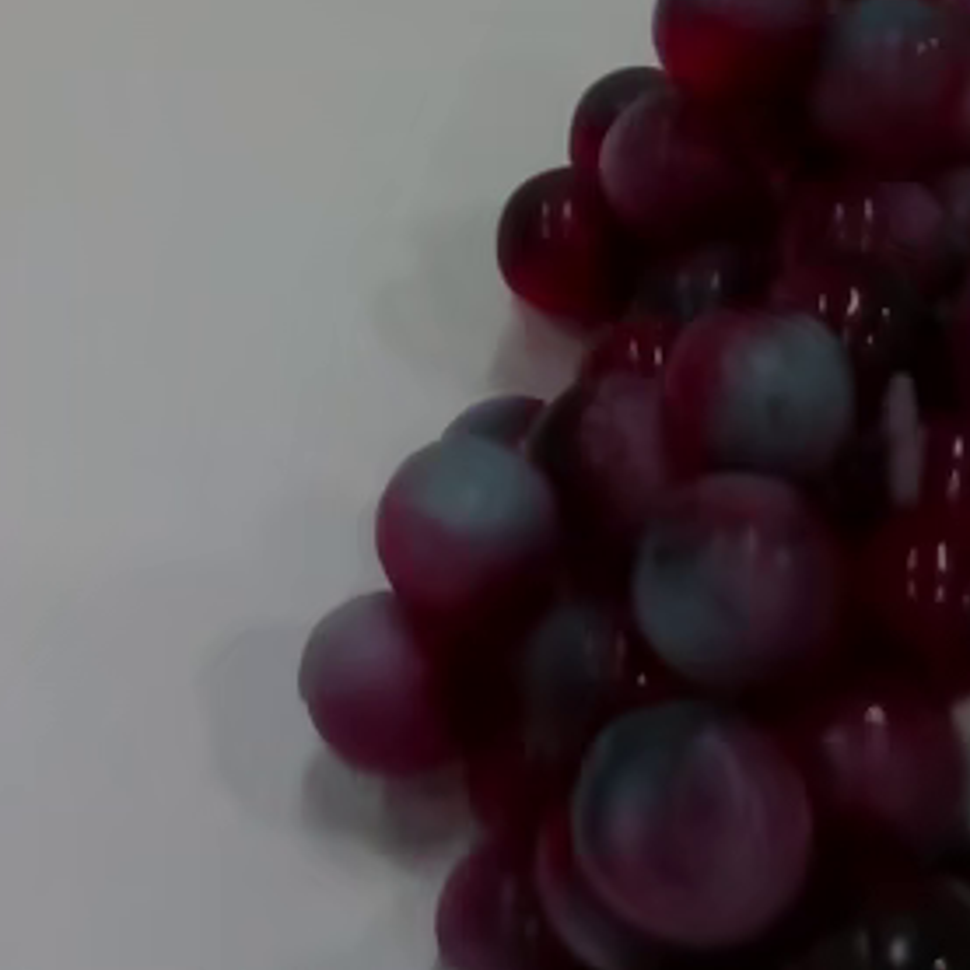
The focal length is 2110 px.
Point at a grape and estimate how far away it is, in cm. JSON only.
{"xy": [688, 814], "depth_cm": 18.8}
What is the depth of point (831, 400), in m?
0.22
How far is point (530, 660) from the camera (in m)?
0.22
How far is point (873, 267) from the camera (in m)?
0.24
